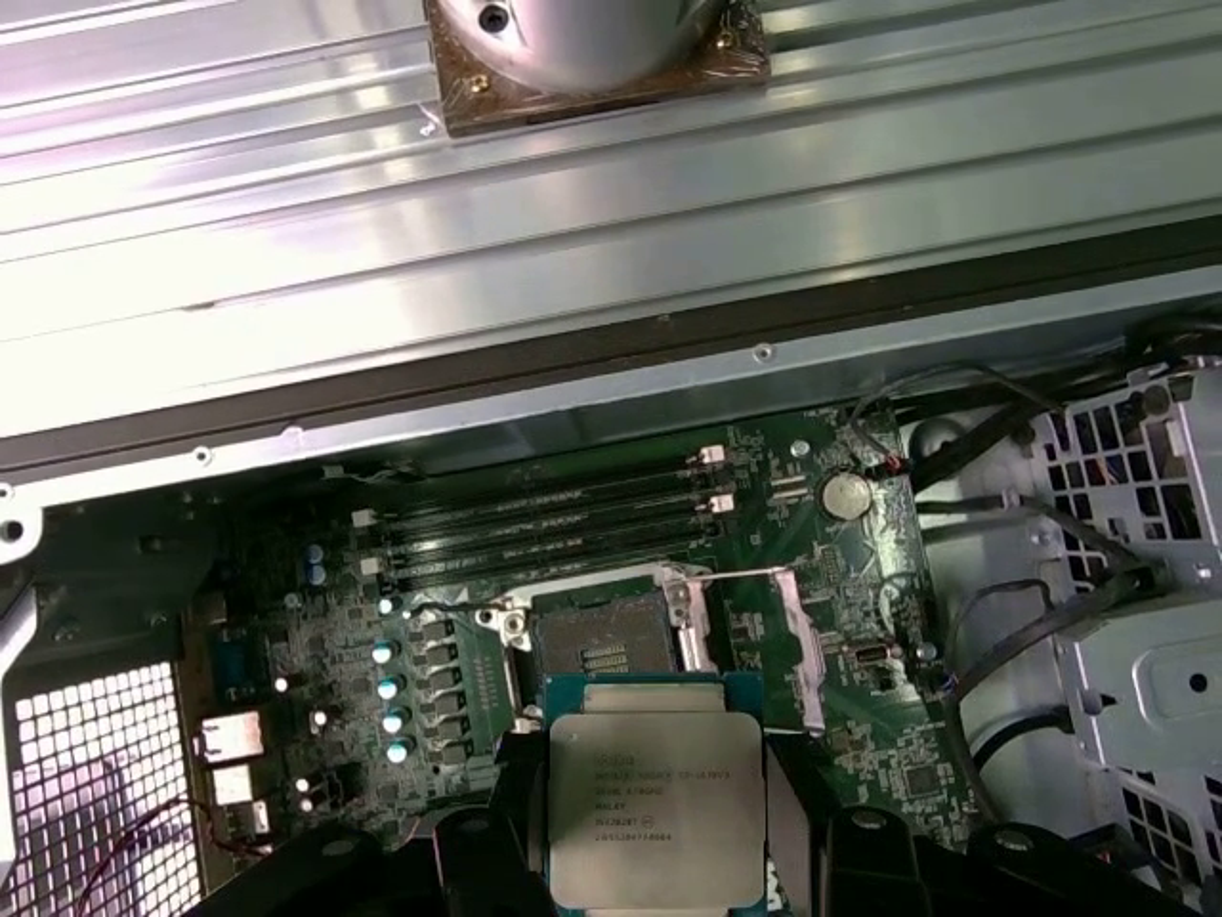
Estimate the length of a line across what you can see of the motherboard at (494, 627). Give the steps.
Physical size ≈ 30.2 cm
Opposite edges: (224, 627), (932, 627)
Size in the image = 932 − 224 = 708 px
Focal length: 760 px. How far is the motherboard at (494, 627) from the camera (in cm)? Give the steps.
Depth = focal length × physical size / size in the image = 760 × 30.2 / 708 = 32.4 cm
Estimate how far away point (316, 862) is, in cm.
9.3
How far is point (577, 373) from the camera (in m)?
0.182
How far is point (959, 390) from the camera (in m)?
0.343
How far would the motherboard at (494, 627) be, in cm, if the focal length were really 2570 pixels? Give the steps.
Depth = focal length × physical size / size in the image = 2570 × 30.2 / 708 = 109.6 cm
